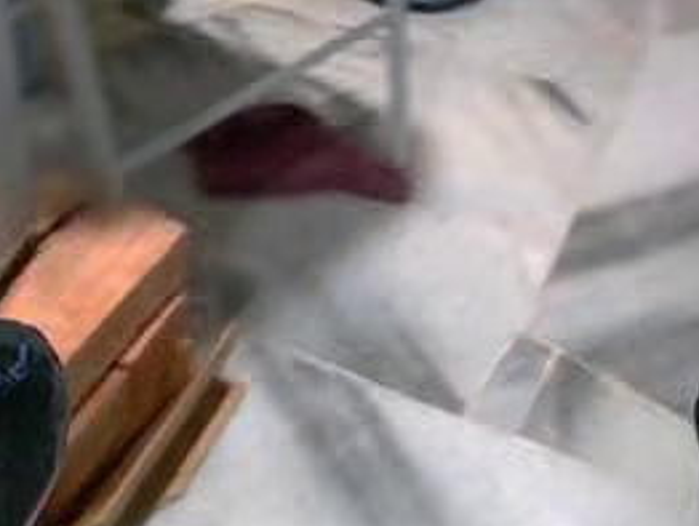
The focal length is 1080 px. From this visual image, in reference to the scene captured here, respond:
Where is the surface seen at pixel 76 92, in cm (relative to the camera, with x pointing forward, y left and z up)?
(87.4, 22.3, 13.8)

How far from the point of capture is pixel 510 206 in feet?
4.18

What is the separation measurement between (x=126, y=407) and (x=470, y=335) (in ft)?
1.28

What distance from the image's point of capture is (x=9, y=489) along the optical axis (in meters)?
0.09

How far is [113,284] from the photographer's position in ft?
2.75

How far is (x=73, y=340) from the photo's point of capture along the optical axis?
2.595ft

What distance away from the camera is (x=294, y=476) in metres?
0.97

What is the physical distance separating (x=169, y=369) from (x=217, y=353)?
0.284 ft

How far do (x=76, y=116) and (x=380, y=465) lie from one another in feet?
1.35

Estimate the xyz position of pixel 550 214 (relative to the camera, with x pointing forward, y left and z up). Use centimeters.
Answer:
(127.2, -23.1, 5.4)

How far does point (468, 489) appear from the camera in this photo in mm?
986

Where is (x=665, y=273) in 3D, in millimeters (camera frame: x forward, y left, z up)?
(1228, -350, -13)

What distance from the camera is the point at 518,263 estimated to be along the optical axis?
1210 millimetres

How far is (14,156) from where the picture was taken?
78.8 cm

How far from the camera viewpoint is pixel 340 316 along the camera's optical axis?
1116mm
